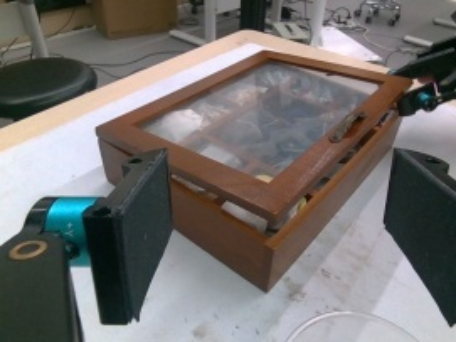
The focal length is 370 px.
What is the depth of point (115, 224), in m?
0.077
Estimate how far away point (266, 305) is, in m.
0.262
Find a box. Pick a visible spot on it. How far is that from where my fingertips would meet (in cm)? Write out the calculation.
Where the fingertips would meet: pixel (278, 194), depth ≈ 11.4 cm
Box: pixel (135, 4), depth ≈ 238.1 cm
Ahead = object depth − fingertip depth = 238.1 − 11.4 = 226.7 cm
Right of the fingertips ≈ -74.4 cm
Down from the fingertips ≈ -109.3 cm
Distance = √(ahead² + right² + down²) = √(226.7² + (-74.4)² + (-109.3)²) = 262.4 cm
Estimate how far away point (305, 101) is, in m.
0.398
